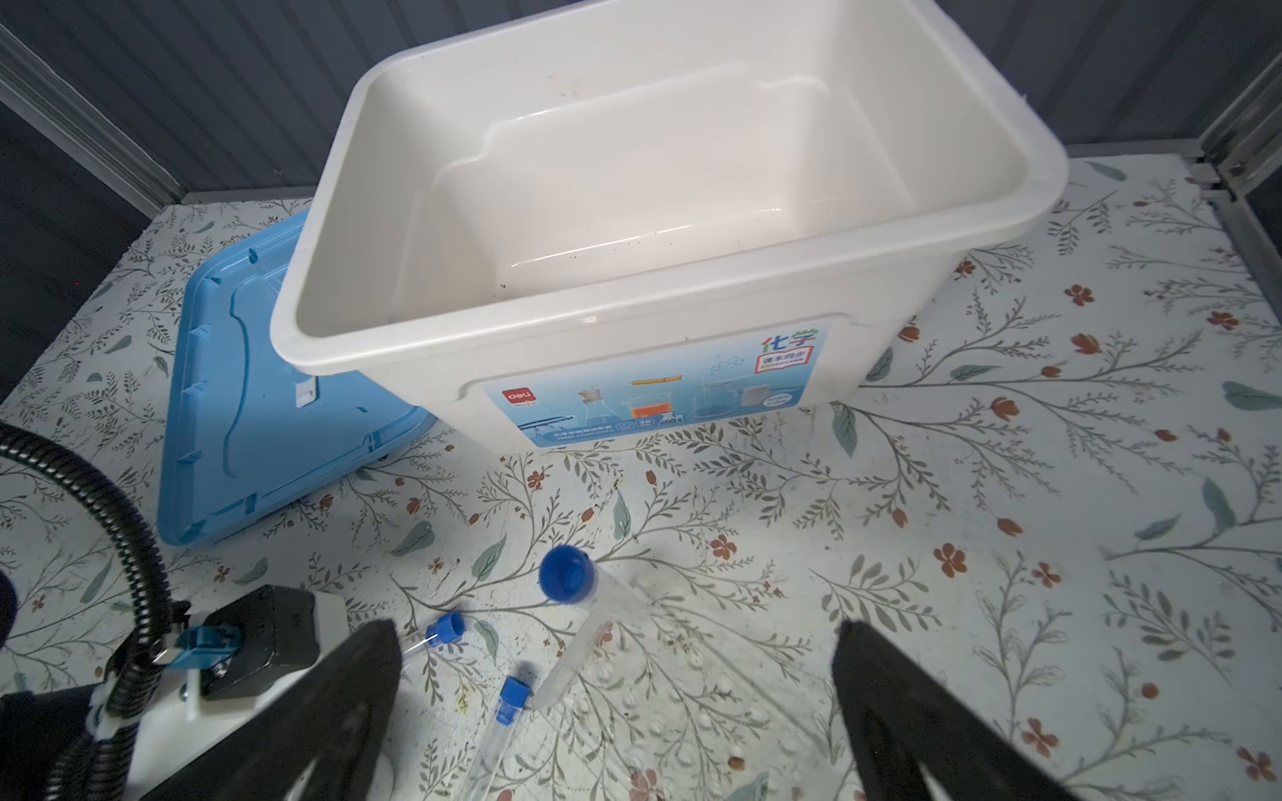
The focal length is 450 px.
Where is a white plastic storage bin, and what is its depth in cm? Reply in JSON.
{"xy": [648, 207], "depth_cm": 38.8}
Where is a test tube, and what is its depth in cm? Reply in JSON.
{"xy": [514, 693], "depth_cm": 25.9}
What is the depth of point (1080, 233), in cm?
33.8
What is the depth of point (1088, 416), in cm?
27.9
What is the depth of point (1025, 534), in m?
0.257
